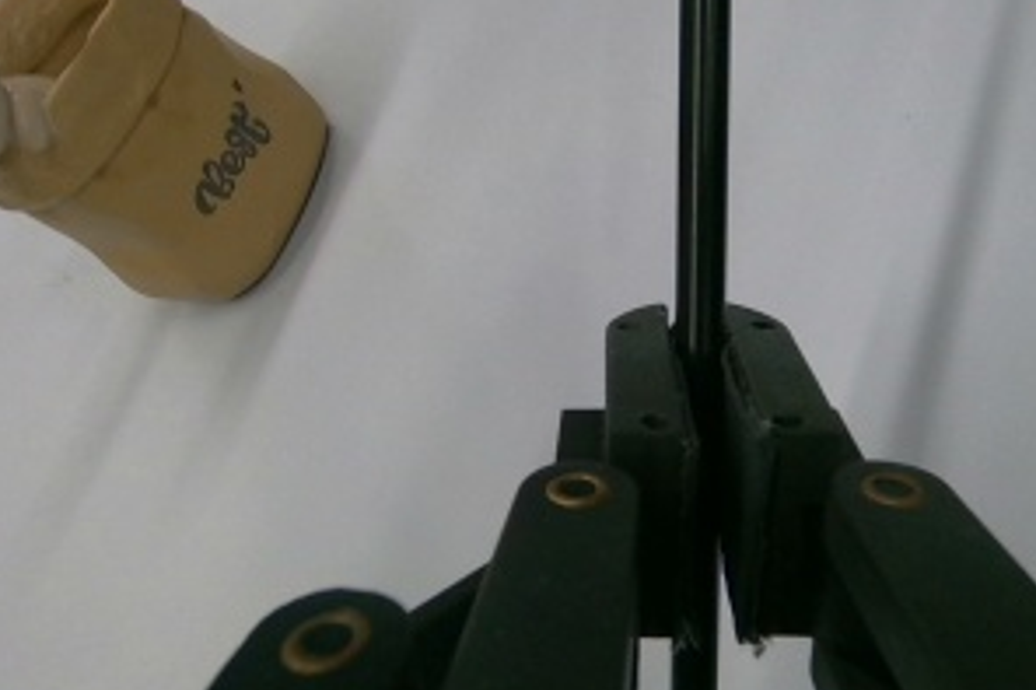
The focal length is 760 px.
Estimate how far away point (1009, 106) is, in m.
0.163
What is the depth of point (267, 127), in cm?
22.8
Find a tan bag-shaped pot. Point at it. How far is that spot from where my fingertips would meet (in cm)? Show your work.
Where the fingertips would meet: at (675, 374), depth ≈ 11.4 cm
Tan bag-shaped pot: at (169, 176), depth ≈ 20.9 cm
Forward = object depth - fingertip depth = 20.9 - 11.4 = 9.5 cm
Right of the fingertips ≈ -13.1 cm
Down from the fingertips ≈ -4.8 cm
Straight-line distance = sqrt(forward^2 + right^2 + down^2) = sqrt(9.5^2 + (-13.1)^2 + (-4.8)^2) = 16.9 cm
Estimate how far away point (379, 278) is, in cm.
22.5
